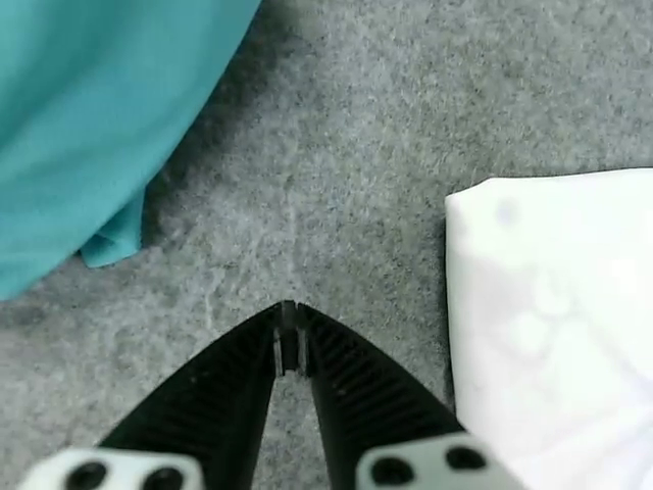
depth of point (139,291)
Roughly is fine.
About 15 cm.

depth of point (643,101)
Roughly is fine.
About 19 cm.

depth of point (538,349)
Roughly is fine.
About 18 cm.

